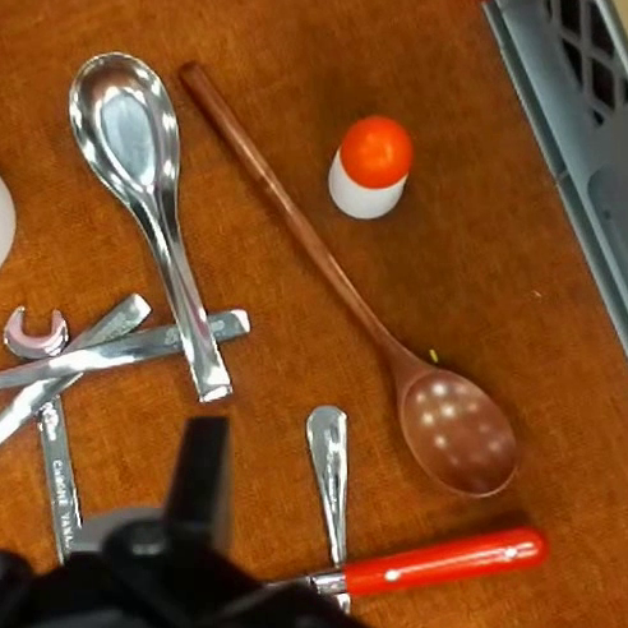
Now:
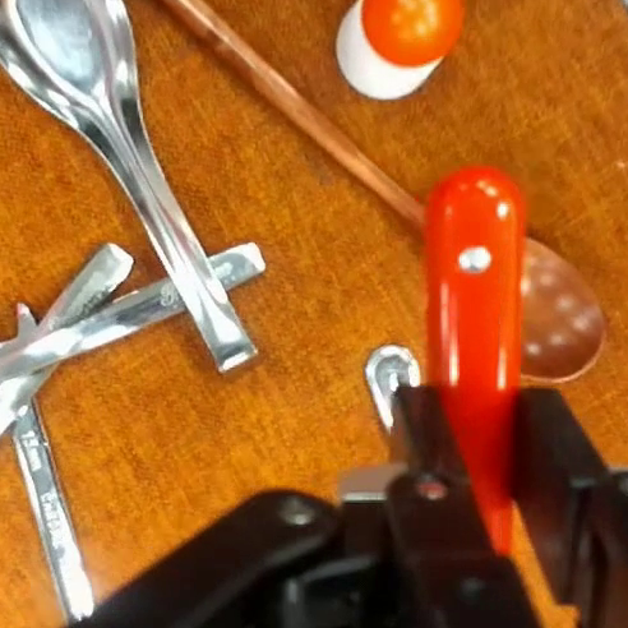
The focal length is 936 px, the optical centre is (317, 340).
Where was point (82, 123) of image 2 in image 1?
[131, 202]
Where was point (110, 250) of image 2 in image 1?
[134, 299]
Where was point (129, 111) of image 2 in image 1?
[167, 199]
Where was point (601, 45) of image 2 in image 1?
[531, 204]
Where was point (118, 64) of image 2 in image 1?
[165, 163]
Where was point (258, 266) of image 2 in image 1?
[244, 327]
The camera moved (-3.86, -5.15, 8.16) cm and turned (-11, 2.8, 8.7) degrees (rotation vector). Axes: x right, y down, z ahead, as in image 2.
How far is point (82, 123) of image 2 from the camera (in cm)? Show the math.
Same point in image 1: (131, 202)
Lens distortion: small
Without the rotation = (131, 202) rotated by (11, -2.8, -8.7) degrees = (39, 44)
Parallax in y = 44 − 123 = -79 px
Pixels from centre = 44 − 340 = -296 px
Depth = (focal length × move down − pixels from centre × move ahead) ÷ parallax = (936 × (-5.15) − (-296) × 8.16) ÷ (-79) = (-4820.4 − (-2415.36)) ÷ (-79) = -2405.04 ÷ (-79) = 30.4 cm
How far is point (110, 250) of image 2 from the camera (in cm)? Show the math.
Same point in image 1: (134, 299)
Lens distortion: small
Without the rotation = (134, 299) rotated by (11, -2.8, -8.7) degrees = (63, 148)
Parallax in y = 148 − 250 = -102 px
Pixels from centre = 148 − 340 = -192 px
Depth = (focal length × move down − pixels from centre × move ahead) ÷ parallax = (936 × (-5.15) − (-192) × 8.16) ÷ (-102) = (-4820.4 − (-1566.72)) ÷ (-102) = -3253.68 ÷ (-102) = 31.9 cm
